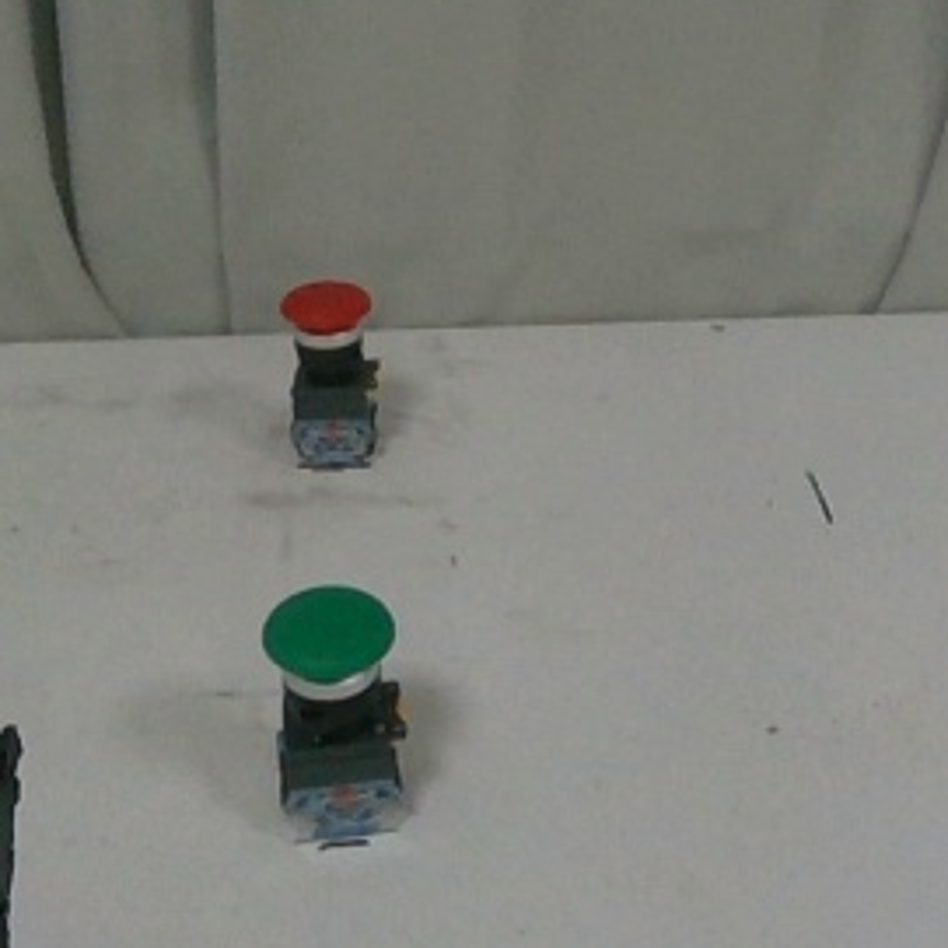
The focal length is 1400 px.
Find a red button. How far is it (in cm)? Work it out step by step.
Location: (323, 309)
Edges: (281, 307), (369, 307)
Size in the image = 369 - 281 = 88 px
Real size: about 3.7 cm
Distance = focal length * real size / size in the image = 1400 * 3.7 / 88 = 58.9 cm
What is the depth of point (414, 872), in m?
0.42
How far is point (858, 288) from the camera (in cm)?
70.4
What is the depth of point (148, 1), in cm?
59.8
